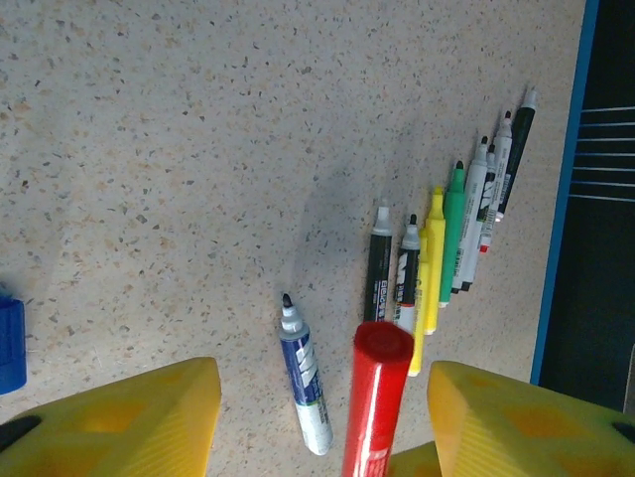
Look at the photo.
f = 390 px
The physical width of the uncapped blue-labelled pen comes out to 18 millimeters.
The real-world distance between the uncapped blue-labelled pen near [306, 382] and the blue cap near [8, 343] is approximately 150 millimeters.
